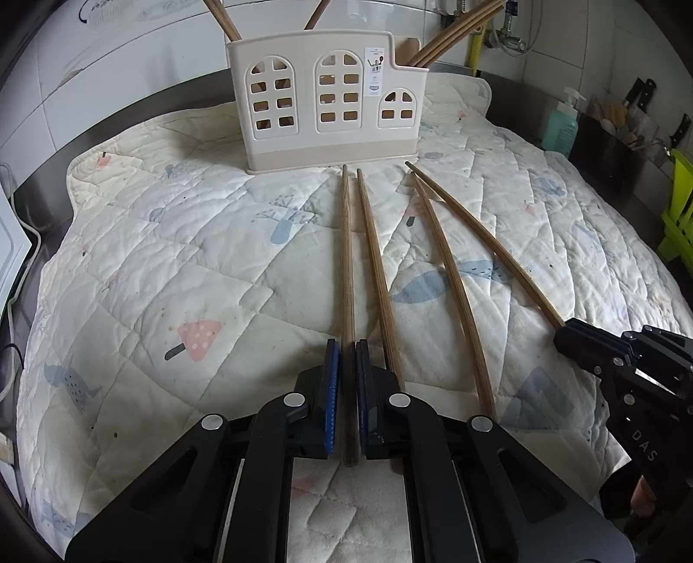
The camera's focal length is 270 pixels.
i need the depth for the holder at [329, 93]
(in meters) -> 0.199 metres
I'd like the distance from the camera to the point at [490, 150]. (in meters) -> 0.311 metres
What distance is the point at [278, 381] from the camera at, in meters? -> 0.116 metres
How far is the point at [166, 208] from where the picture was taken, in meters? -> 0.214 metres
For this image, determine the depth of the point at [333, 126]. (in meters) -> 0.226 metres
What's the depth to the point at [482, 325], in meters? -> 0.136 metres
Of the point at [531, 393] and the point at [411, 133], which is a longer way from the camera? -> the point at [411, 133]
